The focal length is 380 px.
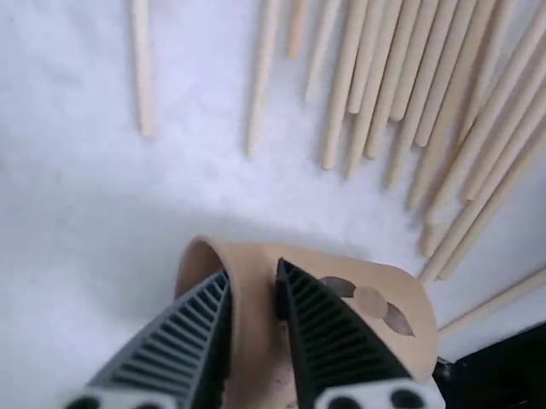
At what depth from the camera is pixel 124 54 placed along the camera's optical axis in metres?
0.141

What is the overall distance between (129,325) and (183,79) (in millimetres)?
128

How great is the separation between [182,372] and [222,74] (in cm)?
10.5

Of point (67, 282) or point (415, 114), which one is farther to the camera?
point (67, 282)

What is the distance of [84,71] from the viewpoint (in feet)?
0.473

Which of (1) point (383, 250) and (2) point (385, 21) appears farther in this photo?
(1) point (383, 250)

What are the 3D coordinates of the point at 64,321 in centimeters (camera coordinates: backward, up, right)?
(-19.7, -5.9, -10.7)

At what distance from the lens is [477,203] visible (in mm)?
169

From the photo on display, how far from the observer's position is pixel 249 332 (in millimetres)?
118

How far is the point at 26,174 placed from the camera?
0.531 feet

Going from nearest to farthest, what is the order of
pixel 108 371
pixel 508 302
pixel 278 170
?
pixel 108 371 → pixel 278 170 → pixel 508 302

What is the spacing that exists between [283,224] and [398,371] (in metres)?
0.097

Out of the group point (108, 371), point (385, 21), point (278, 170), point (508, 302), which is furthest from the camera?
point (508, 302)

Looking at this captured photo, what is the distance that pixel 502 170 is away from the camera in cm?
16.2

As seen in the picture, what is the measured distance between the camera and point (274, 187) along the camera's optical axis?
0.166 metres

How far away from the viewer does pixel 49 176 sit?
0.162 meters

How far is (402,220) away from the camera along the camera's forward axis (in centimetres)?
17.3

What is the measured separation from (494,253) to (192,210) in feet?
0.463

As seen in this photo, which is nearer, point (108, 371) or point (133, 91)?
point (108, 371)

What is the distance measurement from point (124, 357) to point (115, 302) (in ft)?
0.382

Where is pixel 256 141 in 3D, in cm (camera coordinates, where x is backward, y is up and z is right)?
(-15.6, 2.6, -0.7)

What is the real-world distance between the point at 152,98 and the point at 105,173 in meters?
0.039

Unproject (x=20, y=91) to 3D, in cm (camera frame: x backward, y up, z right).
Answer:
(-14.7, 4.3, -9.7)
